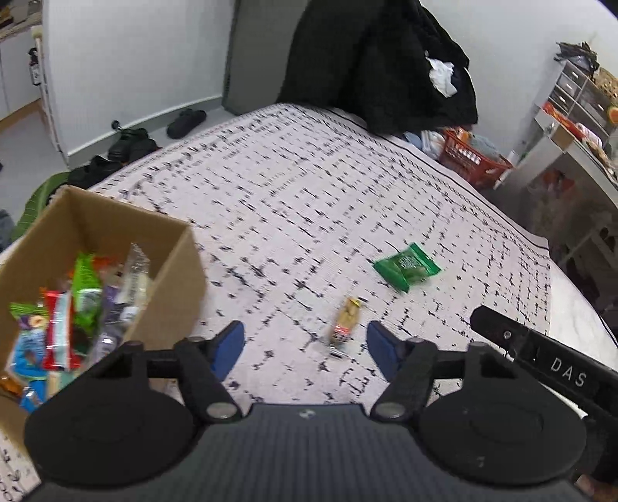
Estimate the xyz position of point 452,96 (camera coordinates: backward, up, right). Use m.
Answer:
(-0.542, 0.385, 0.349)

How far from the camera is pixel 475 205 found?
1.474 ft

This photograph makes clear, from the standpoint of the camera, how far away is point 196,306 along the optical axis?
22.8 centimetres

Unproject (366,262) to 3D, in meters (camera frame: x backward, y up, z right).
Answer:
(-0.324, -0.006, 0.069)

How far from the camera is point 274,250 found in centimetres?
31.1

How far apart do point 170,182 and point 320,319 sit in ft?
0.862

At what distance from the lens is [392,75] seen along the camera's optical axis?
462 mm

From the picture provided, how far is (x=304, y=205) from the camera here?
36.2 centimetres

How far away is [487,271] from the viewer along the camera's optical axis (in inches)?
13.81

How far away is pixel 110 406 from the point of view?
0.051 meters

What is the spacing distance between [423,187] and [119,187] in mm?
465

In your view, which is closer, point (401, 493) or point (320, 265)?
point (401, 493)

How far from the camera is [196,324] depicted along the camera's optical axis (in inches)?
9.50

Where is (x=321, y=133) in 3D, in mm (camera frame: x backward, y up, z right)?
(-479, 222, 28)

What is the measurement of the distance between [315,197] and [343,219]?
1.93 inches

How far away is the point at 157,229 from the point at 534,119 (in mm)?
980

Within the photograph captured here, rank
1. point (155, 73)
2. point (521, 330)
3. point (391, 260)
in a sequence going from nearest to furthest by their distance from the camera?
point (521, 330) < point (391, 260) < point (155, 73)

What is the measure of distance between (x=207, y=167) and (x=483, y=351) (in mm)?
393

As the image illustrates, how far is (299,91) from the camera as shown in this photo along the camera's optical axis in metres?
0.517

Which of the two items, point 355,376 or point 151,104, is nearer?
point 355,376

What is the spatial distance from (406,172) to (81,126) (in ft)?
4.174

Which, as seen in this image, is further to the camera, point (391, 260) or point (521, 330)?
point (391, 260)

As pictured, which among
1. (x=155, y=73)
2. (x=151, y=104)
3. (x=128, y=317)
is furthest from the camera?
(x=151, y=104)
